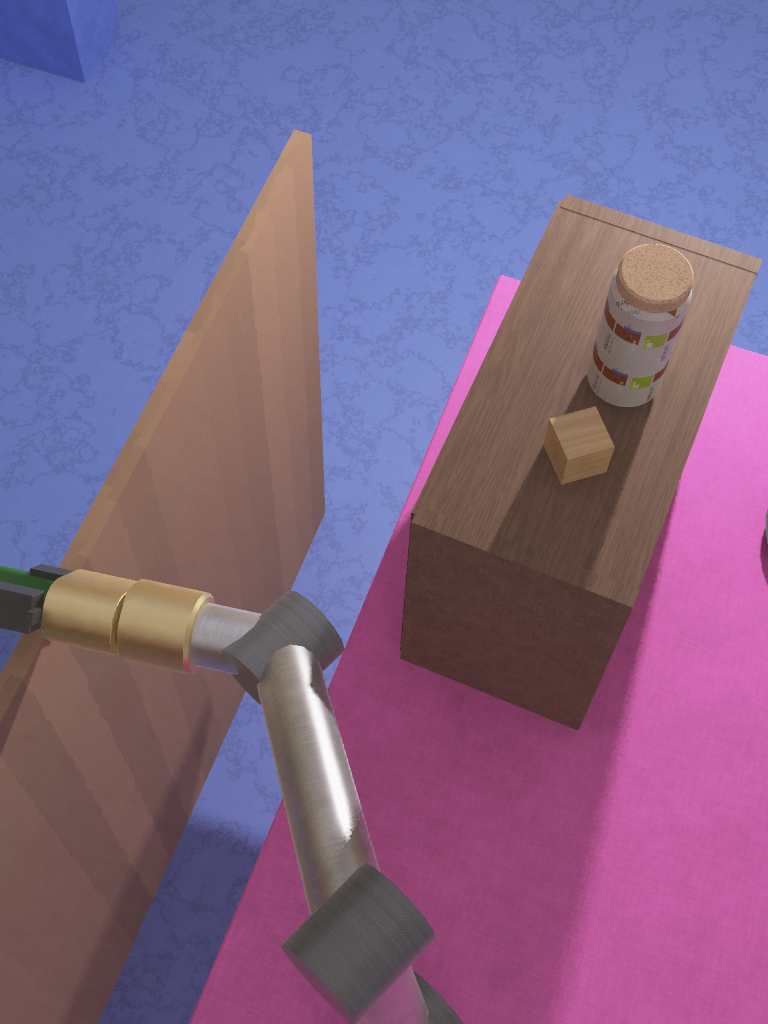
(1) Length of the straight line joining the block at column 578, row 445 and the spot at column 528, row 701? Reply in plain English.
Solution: About 0.32 meters.
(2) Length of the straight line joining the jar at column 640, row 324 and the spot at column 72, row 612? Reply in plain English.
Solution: About 0.51 meters.
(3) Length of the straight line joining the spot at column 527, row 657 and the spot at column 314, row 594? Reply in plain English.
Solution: About 1.00 meters.
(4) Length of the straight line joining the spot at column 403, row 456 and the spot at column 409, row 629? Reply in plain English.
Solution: About 1.06 meters.
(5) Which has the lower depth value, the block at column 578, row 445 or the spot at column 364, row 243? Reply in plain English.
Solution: It looks like the block at column 578, row 445 is nearer.
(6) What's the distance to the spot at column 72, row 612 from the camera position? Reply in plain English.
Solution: 1.12 meters.
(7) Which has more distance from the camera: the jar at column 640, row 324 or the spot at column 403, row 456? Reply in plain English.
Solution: The spot at column 403, row 456 is farther.
